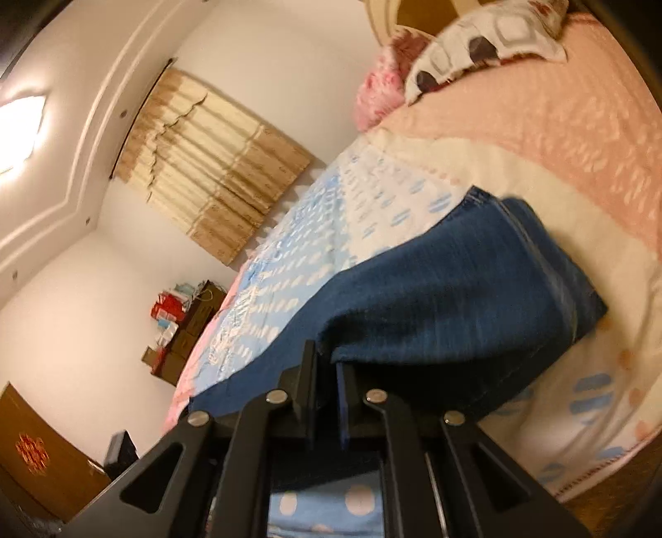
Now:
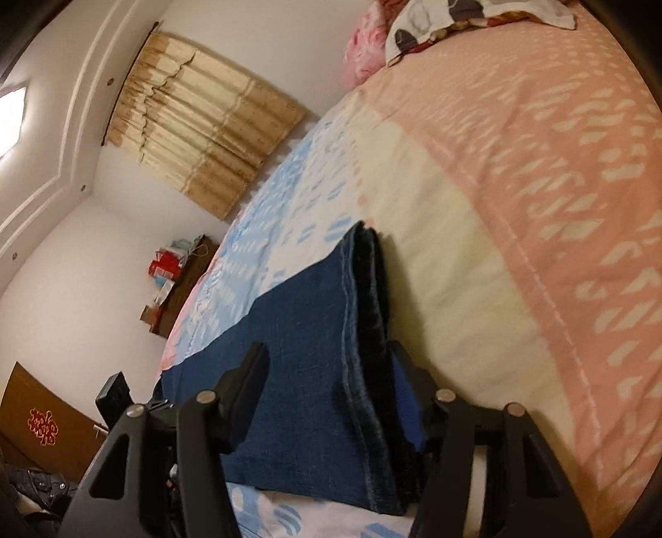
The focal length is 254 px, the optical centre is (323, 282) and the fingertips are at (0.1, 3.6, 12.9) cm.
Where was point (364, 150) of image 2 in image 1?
[427, 159]
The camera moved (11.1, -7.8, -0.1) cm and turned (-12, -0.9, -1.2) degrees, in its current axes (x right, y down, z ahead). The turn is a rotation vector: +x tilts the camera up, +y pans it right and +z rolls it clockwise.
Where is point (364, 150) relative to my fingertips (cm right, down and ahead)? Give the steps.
Same point in image 1: (427, 159)
Lens distortion: too large to triangulate
Estimated depth: about 27.8 cm
Right of the camera: about 5.0 cm
Down from the camera: about -16.3 cm
From the fingertips = (right, down, depth) - fingertips = (5.0, -16.3, 27.8) - (0.1, 3.6, 12.9) = (4.9, -19.9, 14.9) cm
Would the fingertips close on that exact spot? no
